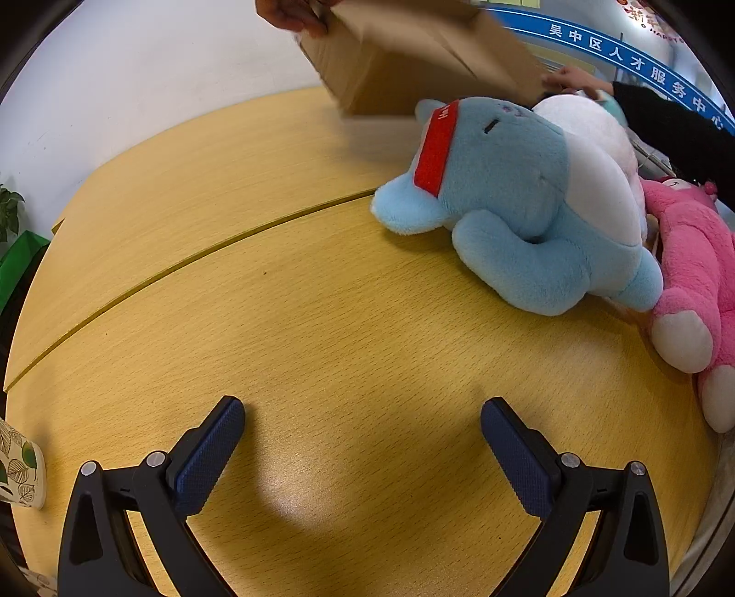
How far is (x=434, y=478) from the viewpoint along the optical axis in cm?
9.4

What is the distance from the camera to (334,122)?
0.352 meters

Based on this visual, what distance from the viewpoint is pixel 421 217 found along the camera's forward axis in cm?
13.6

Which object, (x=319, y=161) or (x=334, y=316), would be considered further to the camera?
(x=319, y=161)

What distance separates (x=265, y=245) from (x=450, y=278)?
11.7 centimetres

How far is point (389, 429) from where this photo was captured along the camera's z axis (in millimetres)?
106

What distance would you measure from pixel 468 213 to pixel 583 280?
74mm

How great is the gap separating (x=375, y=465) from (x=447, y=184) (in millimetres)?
130

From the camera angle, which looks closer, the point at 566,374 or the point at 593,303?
the point at 566,374

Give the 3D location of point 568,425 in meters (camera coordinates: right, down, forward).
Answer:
(0.098, 0.052, 0.103)

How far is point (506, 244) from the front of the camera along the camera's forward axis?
12.2 centimetres

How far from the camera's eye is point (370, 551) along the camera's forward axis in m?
0.077

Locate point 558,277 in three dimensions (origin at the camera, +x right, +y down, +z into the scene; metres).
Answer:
(0.098, -0.020, 0.118)

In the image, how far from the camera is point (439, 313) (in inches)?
5.54

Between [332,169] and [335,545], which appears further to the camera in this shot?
[332,169]

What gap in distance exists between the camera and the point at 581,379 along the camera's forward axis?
0.117 metres

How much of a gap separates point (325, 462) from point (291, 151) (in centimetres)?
30.8
